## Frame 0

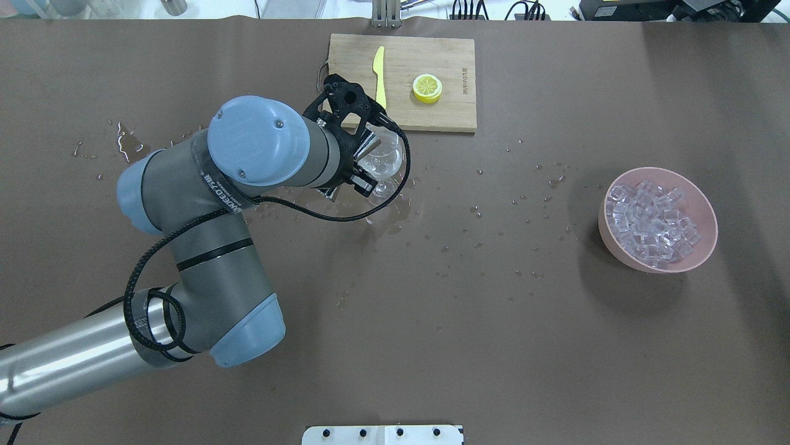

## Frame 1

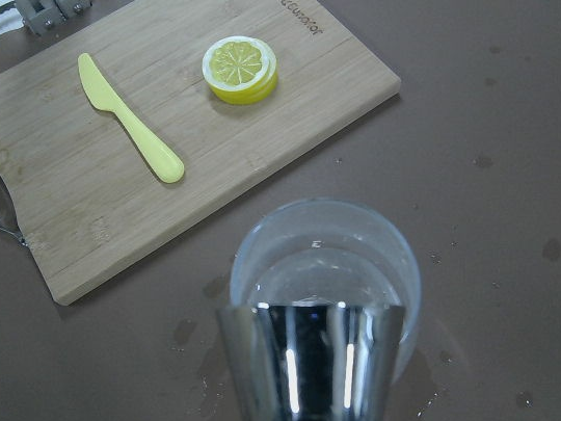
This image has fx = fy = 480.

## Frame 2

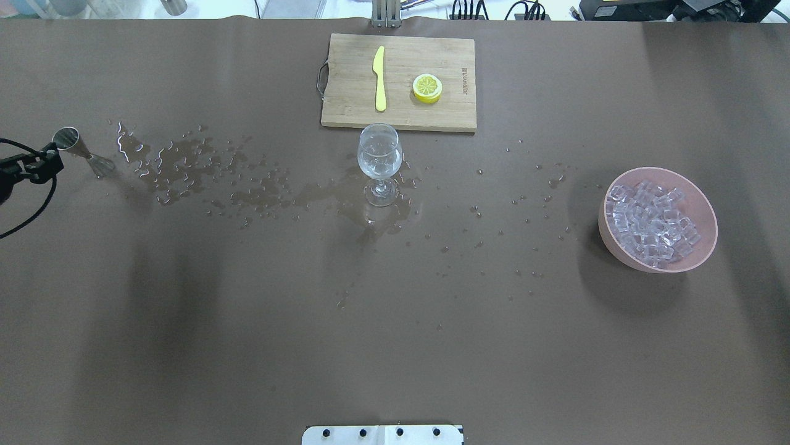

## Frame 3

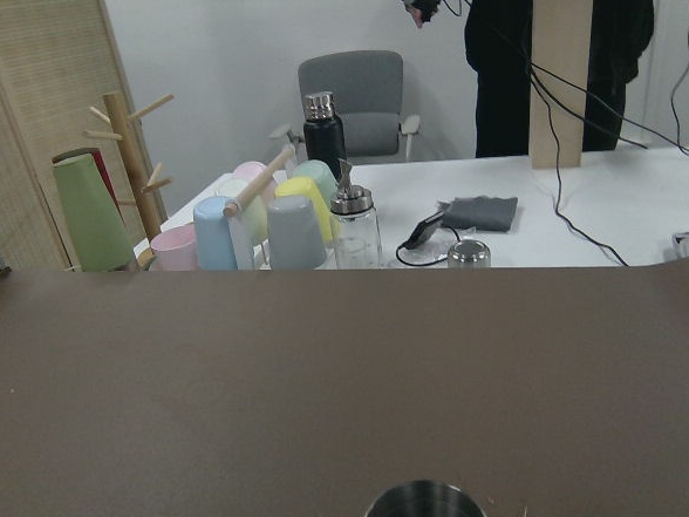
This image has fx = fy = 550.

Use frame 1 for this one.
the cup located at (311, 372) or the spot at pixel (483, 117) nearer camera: The cup located at (311, 372).
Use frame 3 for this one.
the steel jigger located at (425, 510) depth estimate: 33.3 cm.
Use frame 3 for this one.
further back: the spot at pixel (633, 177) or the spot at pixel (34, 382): The spot at pixel (633, 177).
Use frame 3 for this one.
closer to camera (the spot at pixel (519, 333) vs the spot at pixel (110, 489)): The spot at pixel (110, 489).
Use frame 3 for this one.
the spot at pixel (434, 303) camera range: 53.4 cm.
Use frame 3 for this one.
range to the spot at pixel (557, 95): 103.8 cm.
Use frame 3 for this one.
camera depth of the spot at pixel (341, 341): 49.7 cm.
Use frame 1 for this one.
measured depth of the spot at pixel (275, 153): 39.4 cm.
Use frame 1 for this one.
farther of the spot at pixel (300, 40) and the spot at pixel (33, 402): The spot at pixel (300, 40).
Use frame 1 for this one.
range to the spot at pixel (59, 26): 48.7 cm.
